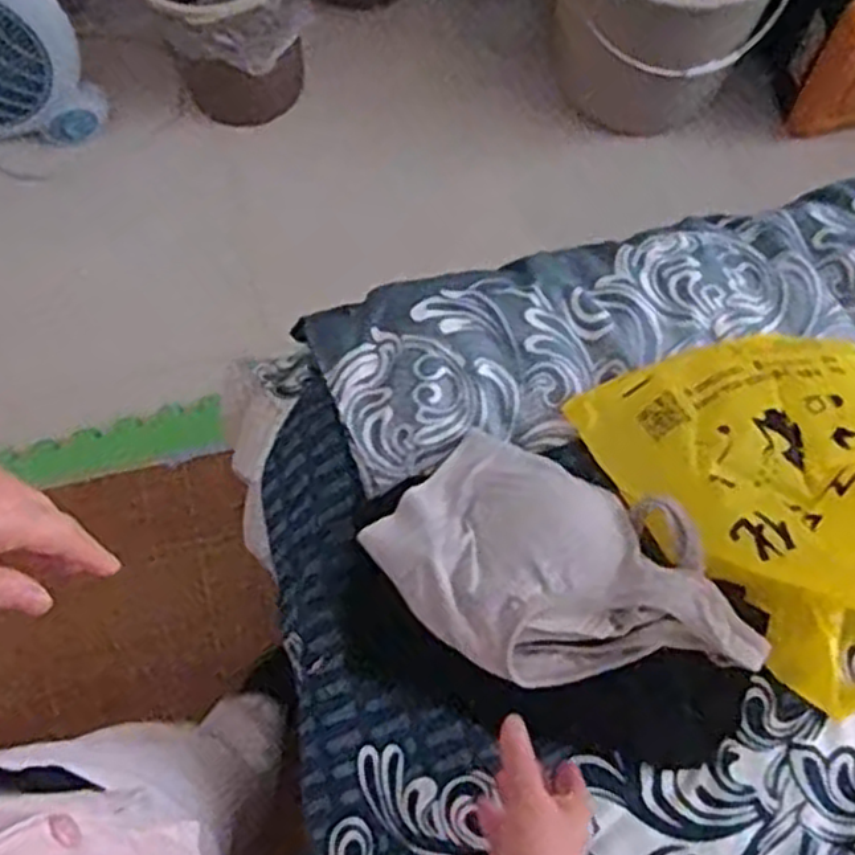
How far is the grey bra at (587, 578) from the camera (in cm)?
65.1
